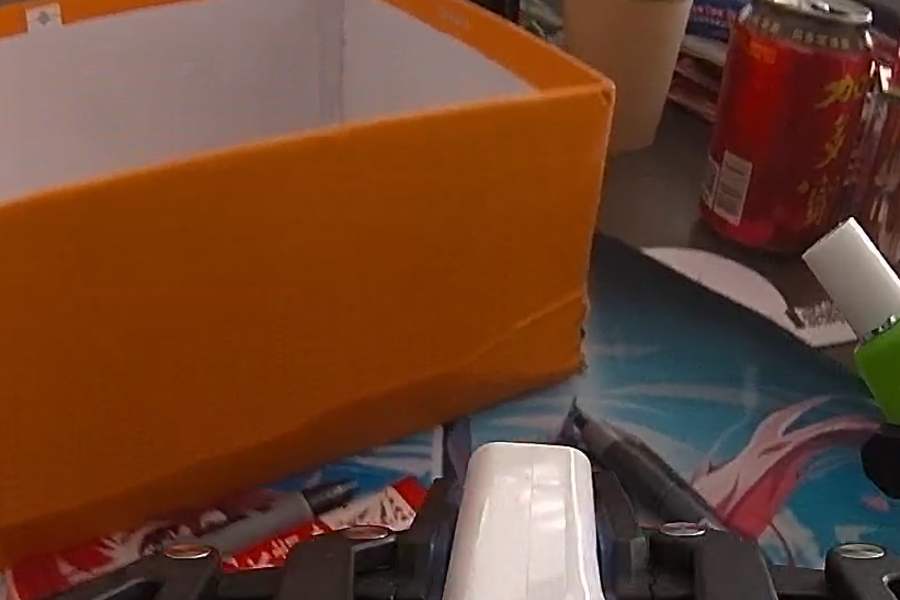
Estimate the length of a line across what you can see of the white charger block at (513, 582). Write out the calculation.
True size ≈ 2.0 cm
Edges: (445, 582), (601, 582)
Size in pixels = 601 − 445 = 156 px
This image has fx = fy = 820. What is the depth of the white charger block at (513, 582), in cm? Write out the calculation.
Depth = focal length × true size ÷ size in pixels = 820 × 2.0 ÷ 156 = 10.5 cm
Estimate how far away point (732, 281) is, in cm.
34.2
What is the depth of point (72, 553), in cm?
19.0
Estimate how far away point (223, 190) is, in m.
0.167
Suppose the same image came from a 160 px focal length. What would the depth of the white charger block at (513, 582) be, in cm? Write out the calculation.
Depth = focal length × true size ÷ size in pixels = 160 × 2.0 ÷ 156 = 2.1 cm
